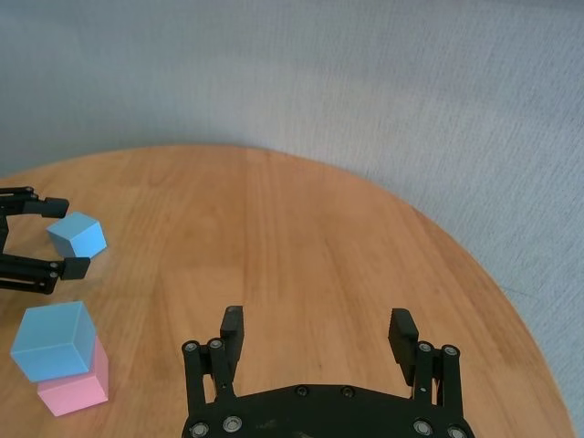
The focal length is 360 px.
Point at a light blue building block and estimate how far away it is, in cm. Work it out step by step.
Location: (53, 344)
Edges: (47, 306), (58, 377)
Apparent size = sqrt((58 - 47)**2 + (377 - 306)**2) = 72 px
Actual size ~ 4.1 cm
Distance = focal length * actual size / apparent size = 360 * 4.1 / 72 = 20.5 cm
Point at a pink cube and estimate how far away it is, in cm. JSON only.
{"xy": [67, 394], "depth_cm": 20.8}
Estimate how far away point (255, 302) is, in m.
0.297
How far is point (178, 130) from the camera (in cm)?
56.8
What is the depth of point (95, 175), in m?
0.434
